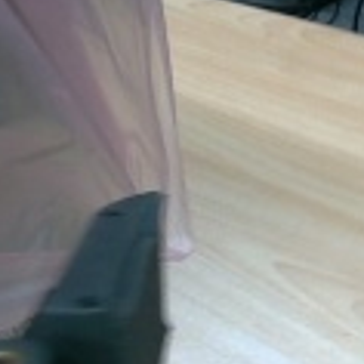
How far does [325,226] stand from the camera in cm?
30.0

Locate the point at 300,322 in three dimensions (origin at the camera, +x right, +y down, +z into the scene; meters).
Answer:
(0.048, 0.056, 0.263)

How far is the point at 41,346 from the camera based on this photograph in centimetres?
7.3

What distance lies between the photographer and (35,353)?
7.1 cm

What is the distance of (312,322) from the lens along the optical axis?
26.2cm

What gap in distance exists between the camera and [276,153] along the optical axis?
1.123 feet

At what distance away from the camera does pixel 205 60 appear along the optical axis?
1.362 feet

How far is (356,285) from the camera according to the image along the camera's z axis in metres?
0.272

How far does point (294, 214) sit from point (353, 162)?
0.153 ft

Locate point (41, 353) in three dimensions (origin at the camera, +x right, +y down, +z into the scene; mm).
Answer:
(-15, 18, 72)

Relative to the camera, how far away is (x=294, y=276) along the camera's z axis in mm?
281

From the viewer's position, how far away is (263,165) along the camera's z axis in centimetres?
33.7

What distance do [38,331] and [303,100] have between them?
1.035 ft

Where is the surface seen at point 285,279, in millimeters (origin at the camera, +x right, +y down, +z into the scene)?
(44, 41, 281)
